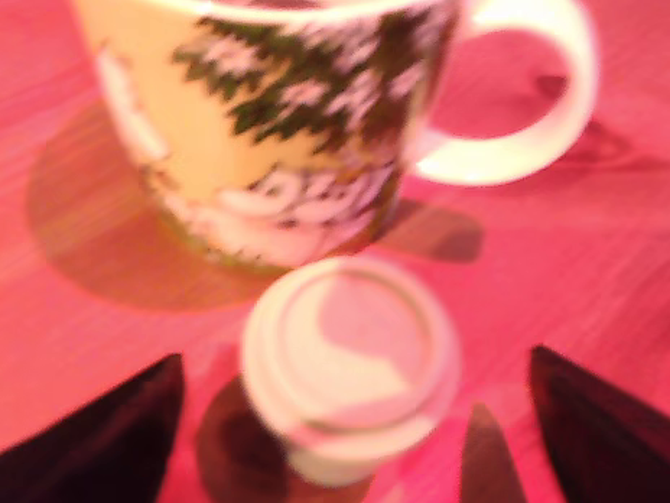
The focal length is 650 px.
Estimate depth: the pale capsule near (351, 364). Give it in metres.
0.106 m.
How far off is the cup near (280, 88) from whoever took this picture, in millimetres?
108 mm.
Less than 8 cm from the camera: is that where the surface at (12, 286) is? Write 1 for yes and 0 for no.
0
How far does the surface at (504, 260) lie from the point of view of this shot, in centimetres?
17.3 cm.
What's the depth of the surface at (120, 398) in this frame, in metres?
0.107 m.
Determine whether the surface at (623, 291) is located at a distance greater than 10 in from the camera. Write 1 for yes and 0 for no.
0
